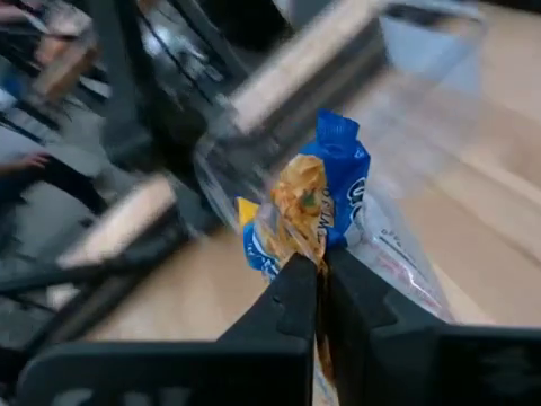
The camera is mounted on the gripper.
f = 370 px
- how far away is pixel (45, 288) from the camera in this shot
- About 0.459 meters.
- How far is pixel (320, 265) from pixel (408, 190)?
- About 0.263 meters.
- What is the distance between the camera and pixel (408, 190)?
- About 0.327 meters.
